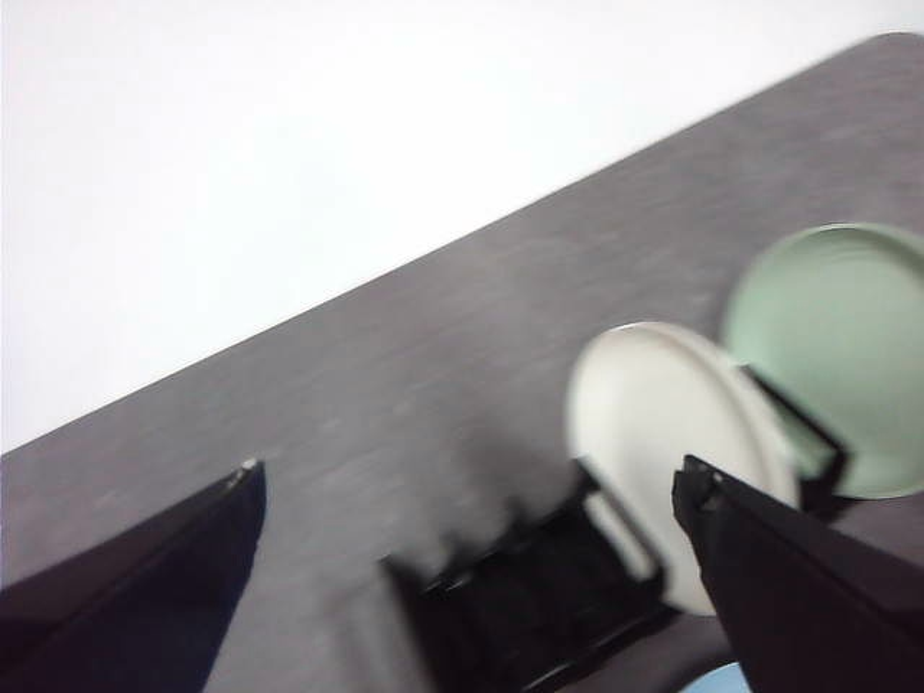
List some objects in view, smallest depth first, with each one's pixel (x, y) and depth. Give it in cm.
- white plate: [641, 397], 50.3 cm
- light green plate: [832, 316], 52.2 cm

